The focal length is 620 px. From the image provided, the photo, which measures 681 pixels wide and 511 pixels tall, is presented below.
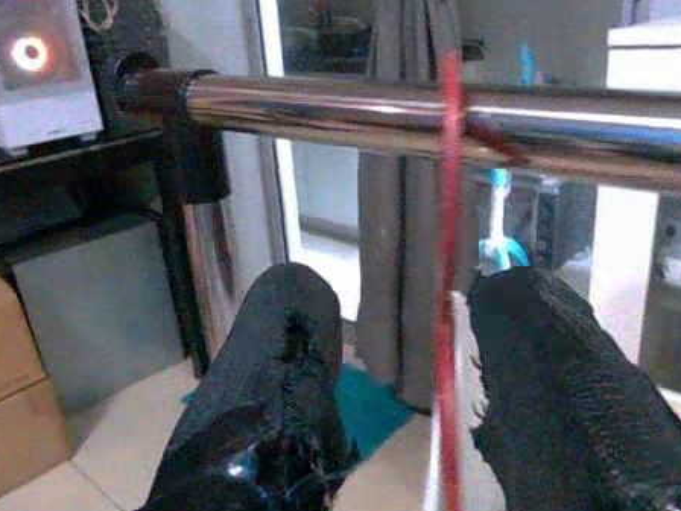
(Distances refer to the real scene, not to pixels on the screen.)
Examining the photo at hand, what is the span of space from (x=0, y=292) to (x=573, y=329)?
1337 mm

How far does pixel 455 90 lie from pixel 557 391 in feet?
0.34

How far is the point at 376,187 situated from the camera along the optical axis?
3.717ft

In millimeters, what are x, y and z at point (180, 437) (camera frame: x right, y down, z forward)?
(-17, 19, 67)

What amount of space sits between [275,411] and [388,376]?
123.0cm

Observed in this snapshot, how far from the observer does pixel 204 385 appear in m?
0.07

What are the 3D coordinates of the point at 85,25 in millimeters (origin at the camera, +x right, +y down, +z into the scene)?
(-509, -461, 1221)

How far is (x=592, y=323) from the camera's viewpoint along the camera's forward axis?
80 mm

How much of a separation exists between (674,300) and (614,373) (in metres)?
0.73

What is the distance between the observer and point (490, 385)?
88 mm

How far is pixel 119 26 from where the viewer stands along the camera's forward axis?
127.1cm

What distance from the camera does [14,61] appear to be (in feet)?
3.64

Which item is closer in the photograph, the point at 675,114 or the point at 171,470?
the point at 171,470

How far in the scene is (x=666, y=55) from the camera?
56.2cm

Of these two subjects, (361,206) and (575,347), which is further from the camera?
(361,206)

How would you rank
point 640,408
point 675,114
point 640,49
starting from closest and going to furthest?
1. point 640,408
2. point 675,114
3. point 640,49

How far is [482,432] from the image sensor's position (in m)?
0.09
